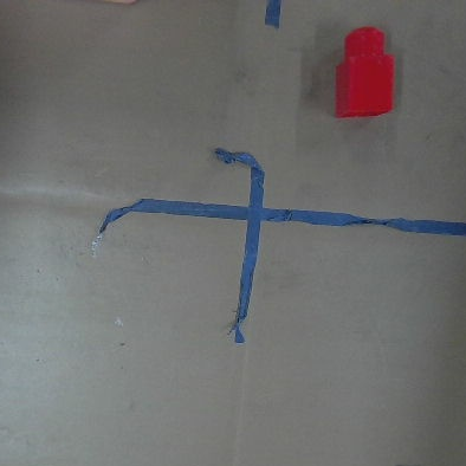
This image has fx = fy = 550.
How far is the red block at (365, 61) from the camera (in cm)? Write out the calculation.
Actual size ≈ 6.0 cm
Edges: (365, 27), (365, 115)
Size in the image = 115 − 27 = 88 px
Depth = focal length × actual size / size in the image = 550 × 6.0 / 88 = 37.5 cm
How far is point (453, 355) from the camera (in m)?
0.444
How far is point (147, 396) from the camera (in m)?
0.447
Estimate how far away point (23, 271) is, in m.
0.427
